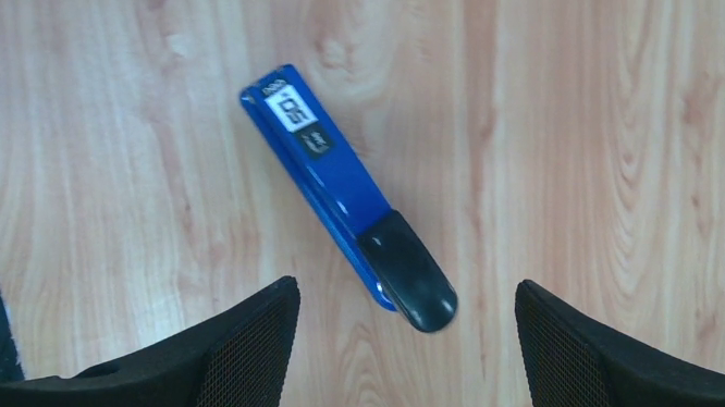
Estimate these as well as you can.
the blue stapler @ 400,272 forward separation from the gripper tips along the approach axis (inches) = 1.7
